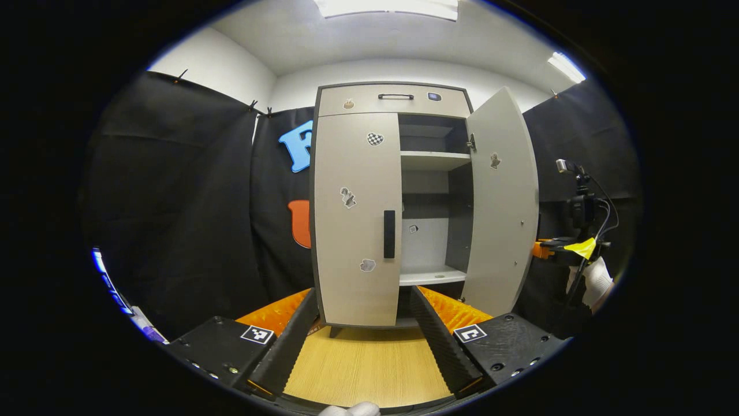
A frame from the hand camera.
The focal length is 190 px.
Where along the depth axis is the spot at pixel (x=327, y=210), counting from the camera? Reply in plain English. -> Relative to the camera, the spot at pixel (x=327, y=210) sits at a depth of 50.5 centimetres.
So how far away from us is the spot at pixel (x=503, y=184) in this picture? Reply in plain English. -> The range from the camera to the spot at pixel (x=503, y=184) is 34.8 centimetres.
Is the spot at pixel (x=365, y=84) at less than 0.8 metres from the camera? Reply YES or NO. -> YES
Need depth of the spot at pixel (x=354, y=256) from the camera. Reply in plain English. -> Looking through the camera, the spot at pixel (x=354, y=256) is about 51.5 centimetres away.
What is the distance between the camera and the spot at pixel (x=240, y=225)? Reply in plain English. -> The depth of the spot at pixel (x=240, y=225) is 85.4 centimetres.
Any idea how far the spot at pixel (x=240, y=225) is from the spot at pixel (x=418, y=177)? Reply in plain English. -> The spot at pixel (x=240, y=225) and the spot at pixel (x=418, y=177) are 97.0 centimetres apart.
